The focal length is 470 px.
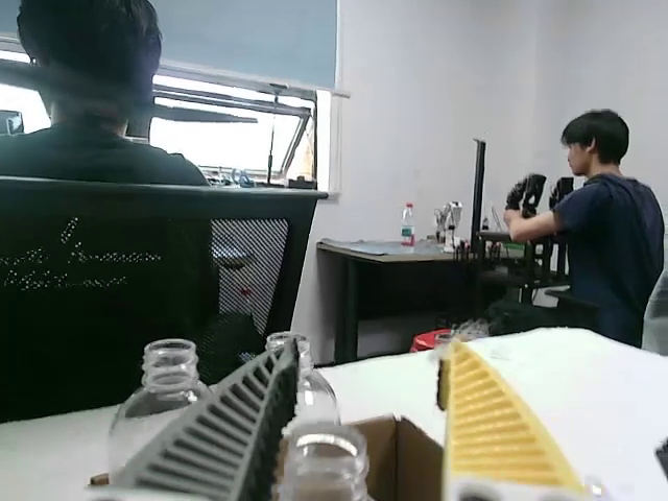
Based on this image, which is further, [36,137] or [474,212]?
[474,212]

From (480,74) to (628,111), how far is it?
2.590ft

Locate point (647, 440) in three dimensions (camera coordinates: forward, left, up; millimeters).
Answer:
(344, -229, -139)

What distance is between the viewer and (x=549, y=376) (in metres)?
0.47

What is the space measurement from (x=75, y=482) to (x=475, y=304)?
1914 millimetres

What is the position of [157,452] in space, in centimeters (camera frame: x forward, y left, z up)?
(8.4, 3.2, -3.6)

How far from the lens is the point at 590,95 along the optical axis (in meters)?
2.62

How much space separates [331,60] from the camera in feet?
7.29

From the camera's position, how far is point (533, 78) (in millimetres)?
2909

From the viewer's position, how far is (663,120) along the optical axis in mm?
2262

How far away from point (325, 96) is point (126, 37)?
1715 mm

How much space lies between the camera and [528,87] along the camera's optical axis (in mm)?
2877

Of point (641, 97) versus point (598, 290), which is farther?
point (641, 97)

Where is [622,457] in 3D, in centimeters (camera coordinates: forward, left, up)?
(32.1, -19.6, -14.1)

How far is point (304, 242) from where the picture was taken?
0.57 meters

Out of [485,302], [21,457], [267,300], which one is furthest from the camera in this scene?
[485,302]

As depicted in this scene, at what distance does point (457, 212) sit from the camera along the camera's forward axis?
218.1 cm

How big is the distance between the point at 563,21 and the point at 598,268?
74.31 inches

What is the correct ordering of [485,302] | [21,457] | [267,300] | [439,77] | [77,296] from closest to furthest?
1. [21,457]
2. [77,296]
3. [267,300]
4. [485,302]
5. [439,77]

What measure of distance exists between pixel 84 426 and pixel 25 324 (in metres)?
0.15

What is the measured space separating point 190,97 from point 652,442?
6.647ft

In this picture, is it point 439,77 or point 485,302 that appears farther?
point 439,77

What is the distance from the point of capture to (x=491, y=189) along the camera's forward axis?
2.82 m
